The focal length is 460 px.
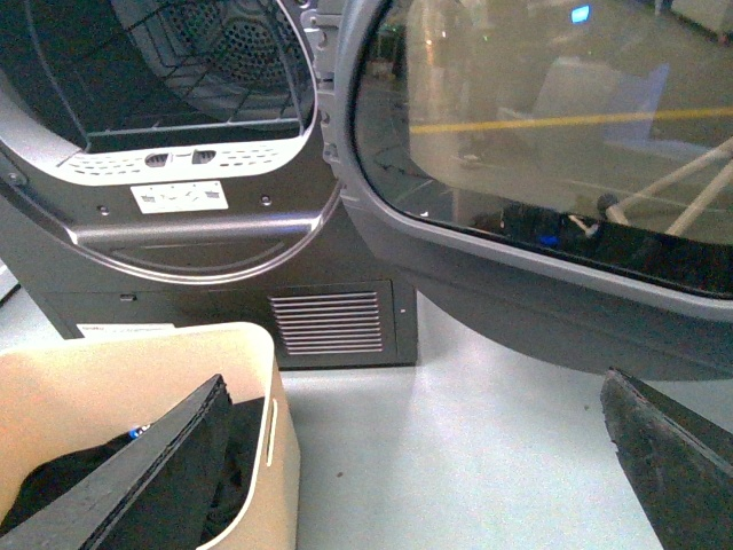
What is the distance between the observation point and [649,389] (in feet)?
0.286

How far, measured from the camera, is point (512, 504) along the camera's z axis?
0.585 m

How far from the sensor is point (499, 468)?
62.2cm

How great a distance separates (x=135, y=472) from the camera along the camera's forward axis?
0.227 ft

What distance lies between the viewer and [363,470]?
637 mm

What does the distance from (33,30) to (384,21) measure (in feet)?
1.556

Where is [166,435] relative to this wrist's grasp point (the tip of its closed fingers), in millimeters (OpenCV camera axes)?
(-42, 4, -23)

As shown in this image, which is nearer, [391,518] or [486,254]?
[486,254]

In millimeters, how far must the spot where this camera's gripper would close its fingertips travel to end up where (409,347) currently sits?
626

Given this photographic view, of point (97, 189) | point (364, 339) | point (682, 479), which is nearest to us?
point (682, 479)

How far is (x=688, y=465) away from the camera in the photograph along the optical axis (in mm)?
75

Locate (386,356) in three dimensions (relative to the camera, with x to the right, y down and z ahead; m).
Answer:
(0.031, 0.122, 0.734)

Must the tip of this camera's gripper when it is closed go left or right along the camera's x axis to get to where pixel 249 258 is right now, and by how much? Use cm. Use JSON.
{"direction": "left", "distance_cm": 17.1}

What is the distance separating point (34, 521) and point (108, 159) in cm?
65.0

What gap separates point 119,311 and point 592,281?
659mm

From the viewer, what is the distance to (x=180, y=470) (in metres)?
0.078

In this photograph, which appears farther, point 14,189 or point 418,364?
point 418,364

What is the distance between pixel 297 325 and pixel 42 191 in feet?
1.251

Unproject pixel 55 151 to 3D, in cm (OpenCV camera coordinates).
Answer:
(-40.9, -16.9, 59.3)

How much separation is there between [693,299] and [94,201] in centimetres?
65.7

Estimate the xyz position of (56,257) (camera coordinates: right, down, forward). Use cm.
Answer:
(-43.5, -3.3, 63.3)

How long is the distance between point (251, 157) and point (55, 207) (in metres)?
0.278

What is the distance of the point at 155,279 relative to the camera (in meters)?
0.648

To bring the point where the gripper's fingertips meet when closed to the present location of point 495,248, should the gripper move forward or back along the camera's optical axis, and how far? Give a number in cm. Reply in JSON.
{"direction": "forward", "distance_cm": 26.9}

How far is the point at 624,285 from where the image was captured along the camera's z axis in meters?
0.325

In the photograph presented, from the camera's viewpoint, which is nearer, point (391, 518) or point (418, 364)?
point (391, 518)

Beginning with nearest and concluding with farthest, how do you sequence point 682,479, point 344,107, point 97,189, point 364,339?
1. point 682,479
2. point 344,107
3. point 97,189
4. point 364,339
